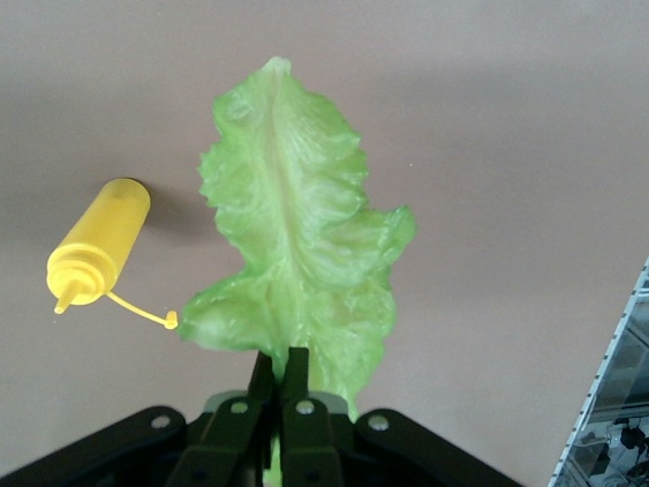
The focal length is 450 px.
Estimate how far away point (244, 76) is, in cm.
40.7
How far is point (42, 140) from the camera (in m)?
0.407
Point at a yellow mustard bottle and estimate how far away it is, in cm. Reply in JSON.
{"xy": [85, 264], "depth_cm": 30.7}
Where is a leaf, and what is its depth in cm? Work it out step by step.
Location: (283, 174)
Opposite edges: (270, 355), (330, 101)
Size in pixels = √((330 − 270)² + (355 − 101)²) = 261 px
Real size ≈ 8.4 cm
Distance from the camera = focal length × real size ÷ size in pixels = 450 × 8.4 ÷ 261 = 14.5 cm
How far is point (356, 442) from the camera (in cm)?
10.8
